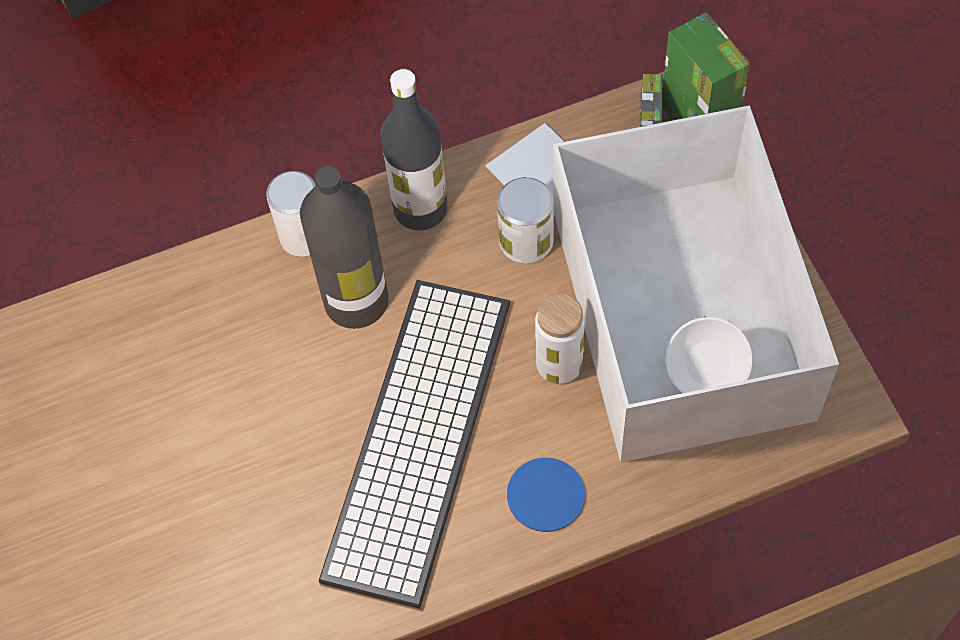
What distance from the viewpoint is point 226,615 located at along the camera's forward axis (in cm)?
196.8

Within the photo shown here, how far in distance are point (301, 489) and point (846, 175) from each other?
1.580 meters

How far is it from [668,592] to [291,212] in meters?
1.119

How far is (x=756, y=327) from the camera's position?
6.938ft

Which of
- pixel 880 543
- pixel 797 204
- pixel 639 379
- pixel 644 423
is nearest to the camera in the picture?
pixel 644 423

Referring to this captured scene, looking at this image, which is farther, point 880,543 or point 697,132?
point 880,543

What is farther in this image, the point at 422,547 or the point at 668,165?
the point at 668,165

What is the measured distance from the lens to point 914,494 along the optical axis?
9.458 ft

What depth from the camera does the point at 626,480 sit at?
202.8 cm

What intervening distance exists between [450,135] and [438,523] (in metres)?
1.421

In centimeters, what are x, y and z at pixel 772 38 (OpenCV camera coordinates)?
(61.1, -58.8, 334.9)

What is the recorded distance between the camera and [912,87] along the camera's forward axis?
10.761ft

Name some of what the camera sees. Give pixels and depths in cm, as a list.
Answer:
- keyboard [415,445]: 204.2 cm
- can [525,220]: 207.8 cm

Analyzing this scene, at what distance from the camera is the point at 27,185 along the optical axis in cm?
325.5

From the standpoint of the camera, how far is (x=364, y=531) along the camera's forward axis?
1992 mm

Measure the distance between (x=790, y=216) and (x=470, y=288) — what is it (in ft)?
3.882

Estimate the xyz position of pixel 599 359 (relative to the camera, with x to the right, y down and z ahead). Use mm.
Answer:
(152, 50, 2039)

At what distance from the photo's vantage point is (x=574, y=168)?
2113 mm
